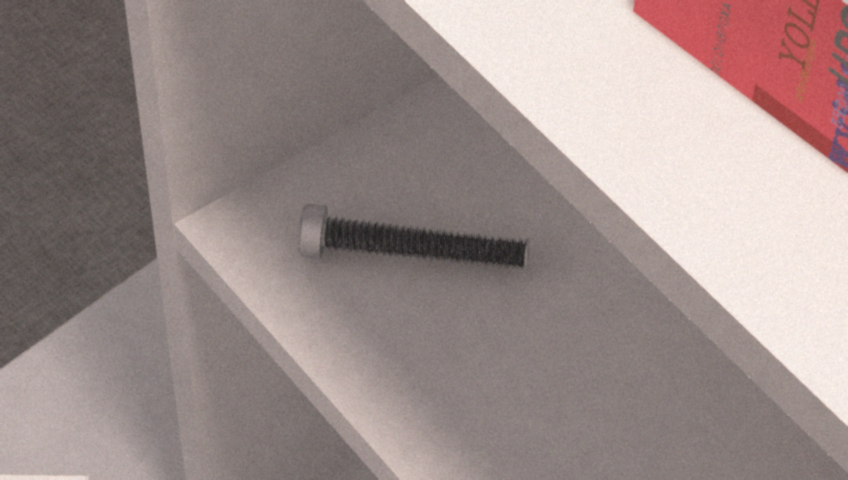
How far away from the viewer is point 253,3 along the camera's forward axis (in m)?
0.61

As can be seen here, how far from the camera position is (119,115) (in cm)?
200.1

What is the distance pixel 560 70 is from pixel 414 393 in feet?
0.63

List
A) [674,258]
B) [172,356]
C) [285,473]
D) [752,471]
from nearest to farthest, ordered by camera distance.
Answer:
[674,258] → [752,471] → [172,356] → [285,473]

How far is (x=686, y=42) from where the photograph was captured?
452 millimetres

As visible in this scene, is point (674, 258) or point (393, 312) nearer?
point (674, 258)

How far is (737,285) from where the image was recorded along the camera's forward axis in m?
0.42

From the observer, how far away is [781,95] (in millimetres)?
437

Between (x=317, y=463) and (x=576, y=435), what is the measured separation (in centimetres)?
21.7

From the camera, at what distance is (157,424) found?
851mm

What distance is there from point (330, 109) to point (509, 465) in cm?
12.8

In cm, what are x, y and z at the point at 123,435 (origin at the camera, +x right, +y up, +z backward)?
(-11.3, -7.4, -84.8)

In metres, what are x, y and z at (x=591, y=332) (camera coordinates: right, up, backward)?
(0.047, -0.026, -0.639)

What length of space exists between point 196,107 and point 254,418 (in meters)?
0.17

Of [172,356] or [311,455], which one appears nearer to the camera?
[172,356]

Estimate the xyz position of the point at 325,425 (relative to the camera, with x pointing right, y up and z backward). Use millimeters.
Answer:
(-35, -66, -802)

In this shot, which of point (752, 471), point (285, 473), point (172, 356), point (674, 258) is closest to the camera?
point (674, 258)

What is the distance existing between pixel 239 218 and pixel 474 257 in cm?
7.2

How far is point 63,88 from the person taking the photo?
2020mm

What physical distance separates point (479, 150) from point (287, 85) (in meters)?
0.07

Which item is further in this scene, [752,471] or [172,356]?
[172,356]

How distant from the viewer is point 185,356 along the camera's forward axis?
28.16 inches

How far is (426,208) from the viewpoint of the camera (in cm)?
66.5
